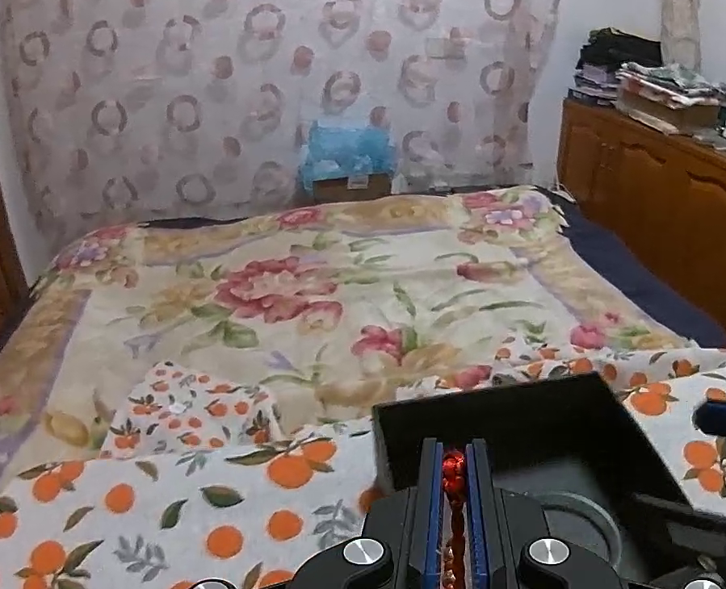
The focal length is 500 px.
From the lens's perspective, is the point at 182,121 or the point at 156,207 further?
the point at 156,207

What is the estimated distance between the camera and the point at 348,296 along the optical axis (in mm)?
998

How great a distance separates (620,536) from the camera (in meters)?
0.213

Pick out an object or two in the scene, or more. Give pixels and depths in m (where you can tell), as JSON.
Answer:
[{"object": "floral bedspread", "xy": [327, 283], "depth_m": 1.055}, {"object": "red bead bracelet", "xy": [454, 493]}]

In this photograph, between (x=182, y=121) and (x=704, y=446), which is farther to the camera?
(x=182, y=121)

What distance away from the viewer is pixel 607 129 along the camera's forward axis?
1.765m

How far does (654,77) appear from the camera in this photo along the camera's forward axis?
4.653ft

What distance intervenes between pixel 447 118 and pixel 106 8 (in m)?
1.495

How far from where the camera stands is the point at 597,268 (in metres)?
1.069

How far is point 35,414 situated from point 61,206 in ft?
4.995

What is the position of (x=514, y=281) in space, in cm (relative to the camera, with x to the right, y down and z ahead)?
(32.1, -2.9, 102.1)

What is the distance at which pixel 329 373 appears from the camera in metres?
0.785

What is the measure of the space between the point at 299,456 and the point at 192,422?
1.461 ft

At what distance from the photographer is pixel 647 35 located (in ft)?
5.864

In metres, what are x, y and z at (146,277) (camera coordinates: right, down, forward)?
(-0.528, -0.048, 1.125)

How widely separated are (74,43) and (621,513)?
2158mm

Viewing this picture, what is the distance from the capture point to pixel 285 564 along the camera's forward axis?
0.738 ft

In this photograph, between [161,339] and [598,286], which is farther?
[598,286]
